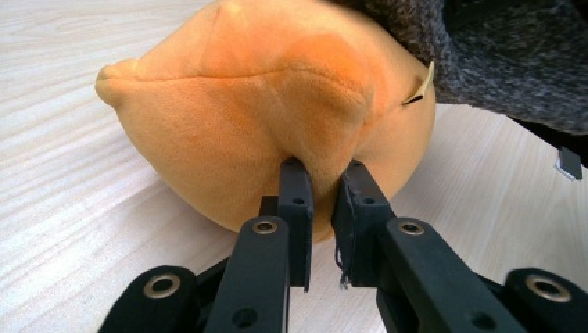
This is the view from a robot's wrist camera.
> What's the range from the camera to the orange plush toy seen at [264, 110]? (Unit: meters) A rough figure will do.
0.09 m
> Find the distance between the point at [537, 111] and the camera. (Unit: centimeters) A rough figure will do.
14 cm
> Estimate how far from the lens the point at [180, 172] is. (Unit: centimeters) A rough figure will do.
11 cm
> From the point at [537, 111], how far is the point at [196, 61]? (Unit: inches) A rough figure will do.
6 in
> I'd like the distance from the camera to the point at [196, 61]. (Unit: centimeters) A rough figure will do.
10 cm
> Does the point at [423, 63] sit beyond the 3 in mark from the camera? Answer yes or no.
yes
